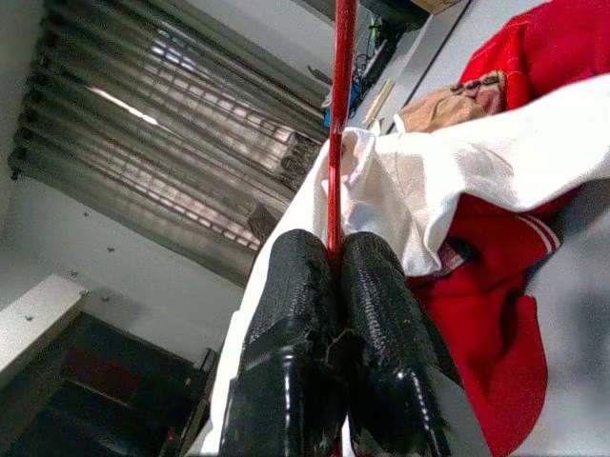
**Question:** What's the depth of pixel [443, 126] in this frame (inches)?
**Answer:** ~11.7in.

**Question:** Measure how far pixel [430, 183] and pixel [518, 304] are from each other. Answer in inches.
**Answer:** ~3.6in.

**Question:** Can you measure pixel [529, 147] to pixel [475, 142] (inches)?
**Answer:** ~1.1in.

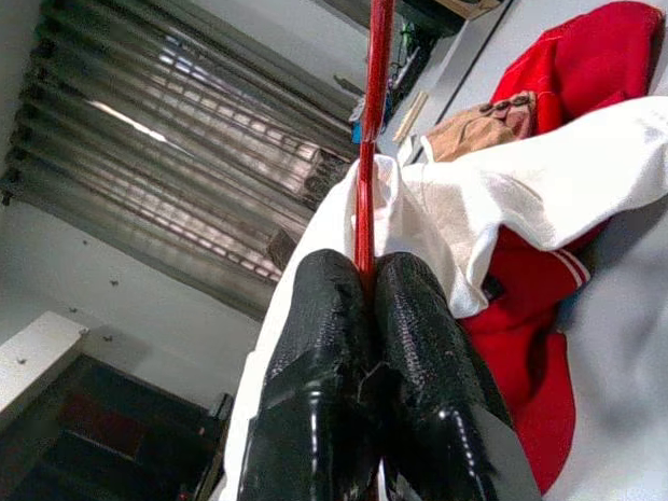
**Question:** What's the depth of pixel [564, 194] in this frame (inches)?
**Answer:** ~8.0in.

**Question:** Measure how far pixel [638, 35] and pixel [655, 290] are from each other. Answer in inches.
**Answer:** ~7.1in.

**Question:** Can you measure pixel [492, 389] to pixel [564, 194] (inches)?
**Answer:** ~6.8in.

